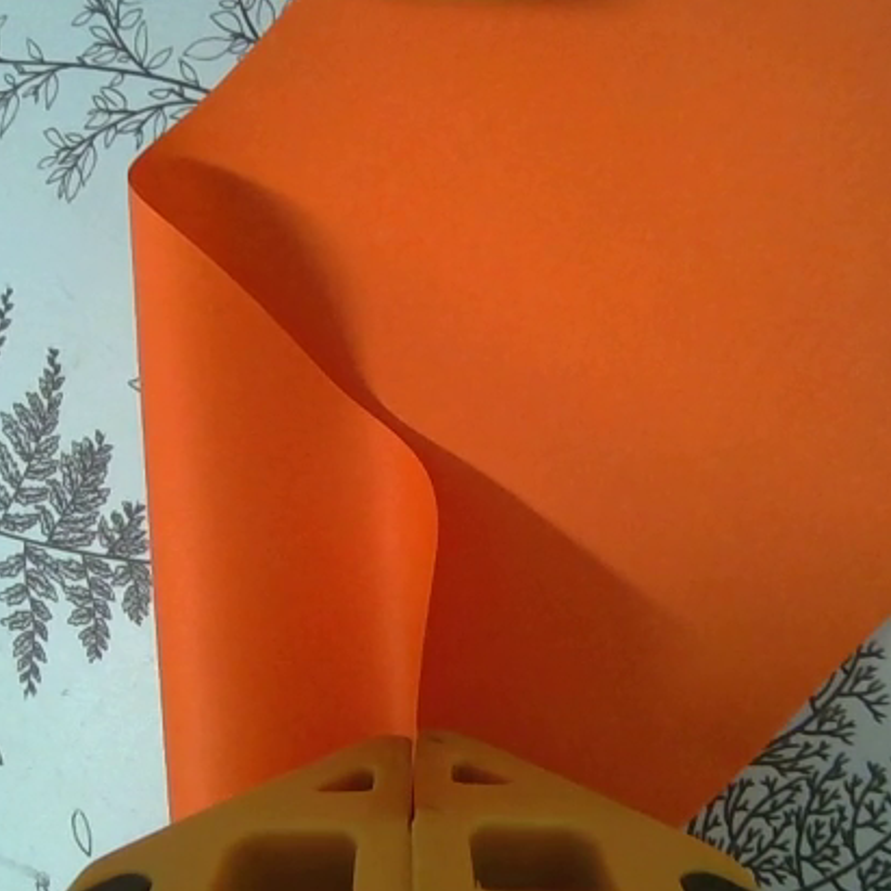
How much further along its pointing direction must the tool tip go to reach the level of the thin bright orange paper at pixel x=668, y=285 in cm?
1.8 centimetres.

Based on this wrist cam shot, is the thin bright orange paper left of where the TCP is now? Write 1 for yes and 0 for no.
0

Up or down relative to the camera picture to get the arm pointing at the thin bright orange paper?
Up.

